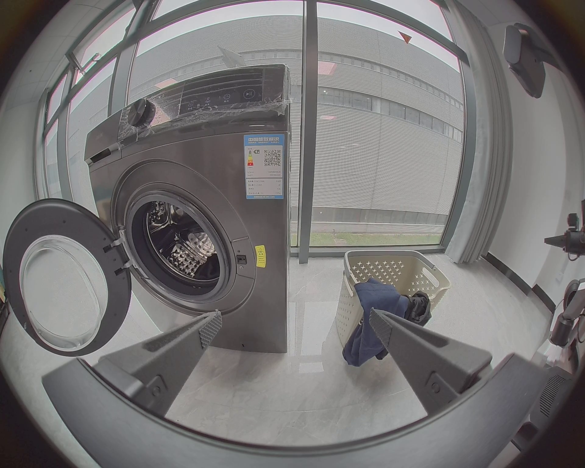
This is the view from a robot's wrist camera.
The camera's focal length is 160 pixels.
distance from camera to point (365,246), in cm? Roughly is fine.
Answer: About 123 cm.
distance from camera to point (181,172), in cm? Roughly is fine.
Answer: About 25 cm.
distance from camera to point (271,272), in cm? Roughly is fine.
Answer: About 34 cm.
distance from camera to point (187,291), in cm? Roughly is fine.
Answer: About 41 cm.
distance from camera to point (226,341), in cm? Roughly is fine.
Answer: About 49 cm.
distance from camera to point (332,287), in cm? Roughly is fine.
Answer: About 89 cm.
